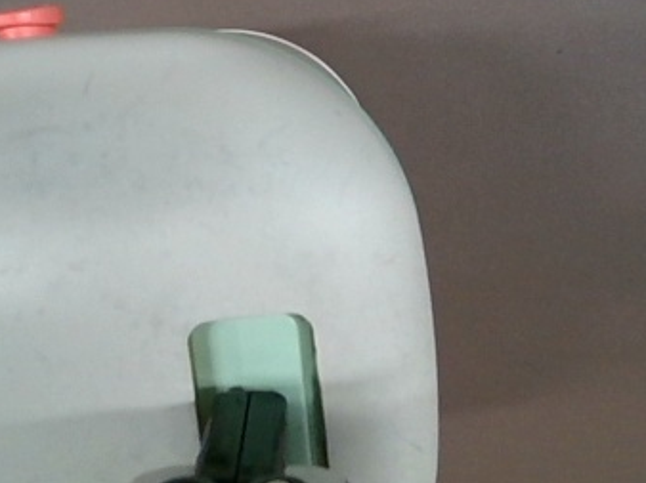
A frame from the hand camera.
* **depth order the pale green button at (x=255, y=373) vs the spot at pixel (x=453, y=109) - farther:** the spot at pixel (x=453, y=109)
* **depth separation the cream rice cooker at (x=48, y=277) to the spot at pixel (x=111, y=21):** 158 mm
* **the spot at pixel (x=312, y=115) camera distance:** 154 mm
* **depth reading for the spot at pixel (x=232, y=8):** 305 mm
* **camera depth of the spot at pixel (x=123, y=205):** 146 mm
